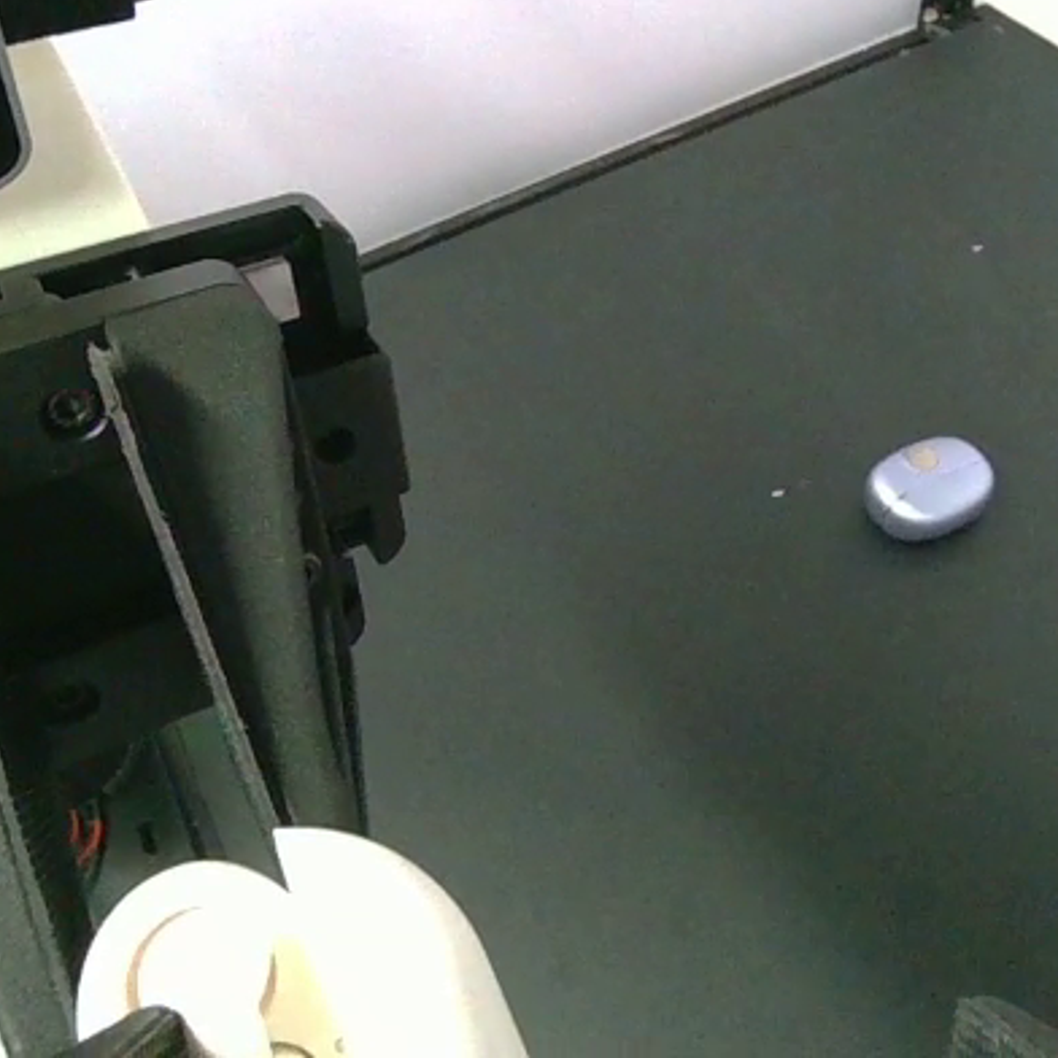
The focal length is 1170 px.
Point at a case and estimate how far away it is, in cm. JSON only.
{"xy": [354, 951], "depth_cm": 11.1}
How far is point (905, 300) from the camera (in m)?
0.68
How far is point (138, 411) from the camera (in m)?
0.14
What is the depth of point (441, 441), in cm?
63.3
